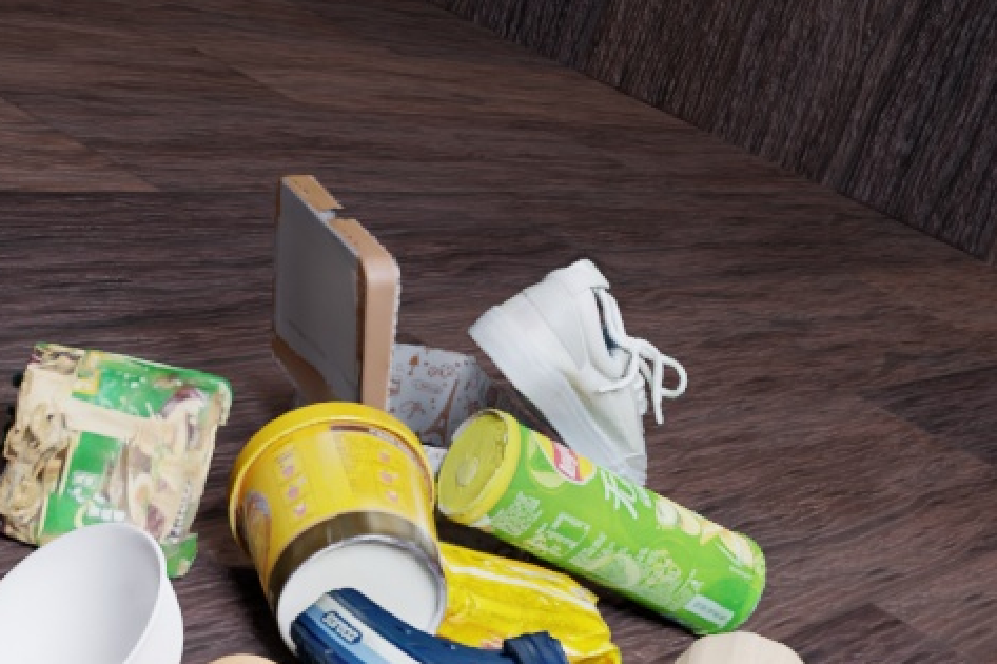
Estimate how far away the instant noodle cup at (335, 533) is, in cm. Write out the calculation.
Opposite edges: (289, 412), (289, 648)
Real size across the line of sight ≈ 12.9 cm
Size in pixels = 648 − 412 = 236 px
Focal length ≈ 1930 px
Distance from the camera = focal length × real size ÷ size in pixels = 1930 × 12.9 ÷ 236 = 105.5 cm
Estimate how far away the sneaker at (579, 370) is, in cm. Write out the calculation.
Opposite edges: (494, 307), (645, 482)
Real size across the line of sight ≈ 14.8 cm
Size in pixels = √((645 − 494)² + (482 − 307)²) = 231 px
Distance from the camera = focal length × real size ÷ size in pixels = 1930 × 14.8 ÷ 231 = 123.7 cm
